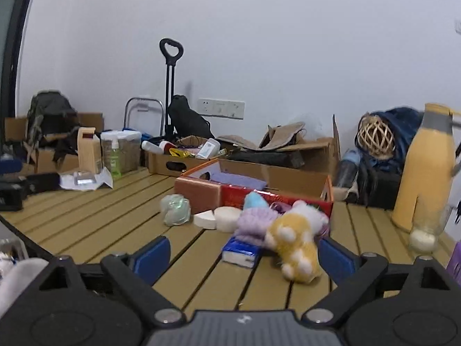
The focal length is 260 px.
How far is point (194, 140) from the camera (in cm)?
102.7
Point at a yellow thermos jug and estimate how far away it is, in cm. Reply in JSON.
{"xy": [428, 172], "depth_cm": 46.9}
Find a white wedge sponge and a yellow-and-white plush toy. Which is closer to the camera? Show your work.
White wedge sponge: pixel (205, 219), depth: about 47.1 cm
Yellow-and-white plush toy: pixel (295, 241), depth: about 33.0 cm
Depths: 33.0 < 47.1
Closer to the camera: yellow-and-white plush toy
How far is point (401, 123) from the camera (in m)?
0.921
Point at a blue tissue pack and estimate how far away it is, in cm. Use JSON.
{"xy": [243, 253], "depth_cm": 37.4}
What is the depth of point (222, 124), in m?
1.317
